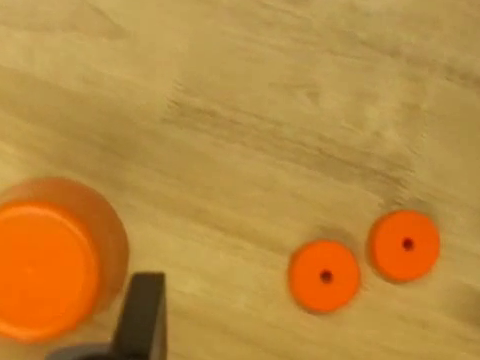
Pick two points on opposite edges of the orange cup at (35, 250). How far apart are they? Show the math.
Real size ~ 6.0 cm
Opposite edges: (0, 196), (82, 320)
Apparent size = sqrt((82 - 0)**2 + (320 - 196)**2) = 149 px
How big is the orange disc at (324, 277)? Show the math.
Real size ~ 3.7 cm
Opposite edges: (324, 240), (324, 312)
Apparent size = 312 - 240 = 72 px
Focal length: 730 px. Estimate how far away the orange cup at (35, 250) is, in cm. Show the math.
Distance = focal length * real size / apparent size = 730 * 6.0 / 149 = 29.4 cm
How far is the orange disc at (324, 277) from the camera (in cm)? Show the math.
Distance = focal length * real size / apparent size = 730 * 3.7 / 72 = 37.5 cm
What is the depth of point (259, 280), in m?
0.39
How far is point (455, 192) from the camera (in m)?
0.40
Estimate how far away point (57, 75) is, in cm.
36.9
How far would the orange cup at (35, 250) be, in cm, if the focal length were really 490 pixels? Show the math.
Distance = focal length * real size / apparent size = 490 * 6.0 / 149 = 19.7 cm
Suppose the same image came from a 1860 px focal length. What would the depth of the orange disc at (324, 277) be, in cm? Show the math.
Distance = focal length * real size / apparent size = 1860 * 3.7 / 72 = 95.6 cm
